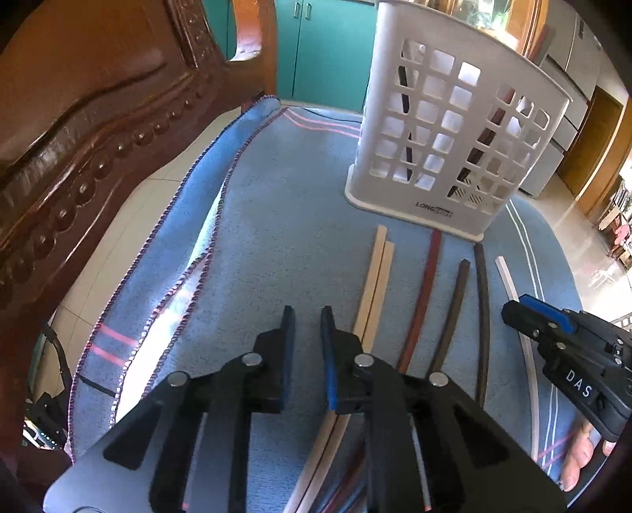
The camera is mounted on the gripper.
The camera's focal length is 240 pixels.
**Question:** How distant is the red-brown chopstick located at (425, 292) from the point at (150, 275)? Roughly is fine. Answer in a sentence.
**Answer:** The Euclidean distance from the point at (150, 275) to the red-brown chopstick located at (425, 292) measures 0.17 m.

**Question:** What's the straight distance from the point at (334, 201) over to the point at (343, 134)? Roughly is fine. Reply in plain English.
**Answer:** Straight-line distance, the point at (334, 201) to the point at (343, 134): 0.11 m.

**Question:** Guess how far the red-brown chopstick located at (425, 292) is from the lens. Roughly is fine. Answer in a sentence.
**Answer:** The red-brown chopstick located at (425, 292) sits 0.14 m from the camera.

